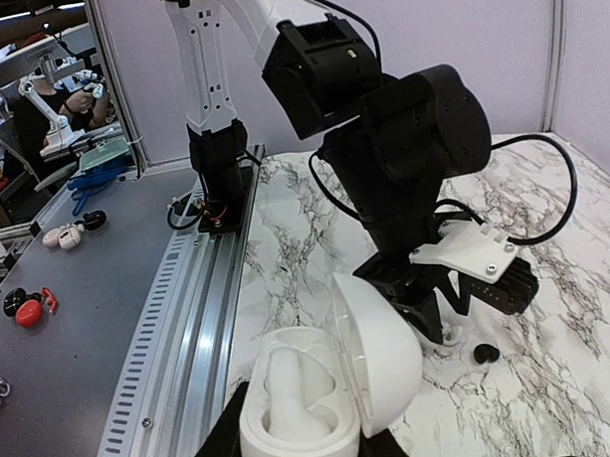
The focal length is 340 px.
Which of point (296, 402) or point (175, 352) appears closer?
point (296, 402)

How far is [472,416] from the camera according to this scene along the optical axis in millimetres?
244

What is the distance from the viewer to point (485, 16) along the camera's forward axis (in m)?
0.577

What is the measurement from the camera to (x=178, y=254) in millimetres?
480

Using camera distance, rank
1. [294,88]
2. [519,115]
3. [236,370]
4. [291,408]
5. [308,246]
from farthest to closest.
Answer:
1. [519,115]
2. [308,246]
3. [236,370]
4. [294,88]
5. [291,408]

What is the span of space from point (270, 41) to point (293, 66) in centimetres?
3.1

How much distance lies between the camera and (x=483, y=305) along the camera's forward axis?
0.338 m

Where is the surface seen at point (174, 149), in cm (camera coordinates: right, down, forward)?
(-30.3, -18.4, 74.6)

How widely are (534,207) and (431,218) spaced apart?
1.109 ft

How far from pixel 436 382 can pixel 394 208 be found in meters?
0.169

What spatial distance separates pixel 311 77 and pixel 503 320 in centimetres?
30.3

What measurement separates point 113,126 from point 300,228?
38.20 inches

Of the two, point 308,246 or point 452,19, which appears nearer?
point 308,246

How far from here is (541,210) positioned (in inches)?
17.63

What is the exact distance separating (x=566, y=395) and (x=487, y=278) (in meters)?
0.185

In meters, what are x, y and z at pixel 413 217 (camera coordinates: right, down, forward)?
(0.080, -0.008, 0.244)

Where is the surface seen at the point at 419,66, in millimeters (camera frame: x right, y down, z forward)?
(246, -345, 650)

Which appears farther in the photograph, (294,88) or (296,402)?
(294,88)

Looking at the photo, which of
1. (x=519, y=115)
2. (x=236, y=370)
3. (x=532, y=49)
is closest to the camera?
(x=236, y=370)

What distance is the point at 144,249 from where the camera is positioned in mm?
500

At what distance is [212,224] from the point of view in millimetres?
514

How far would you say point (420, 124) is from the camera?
18.3cm

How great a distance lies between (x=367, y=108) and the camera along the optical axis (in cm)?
21.2
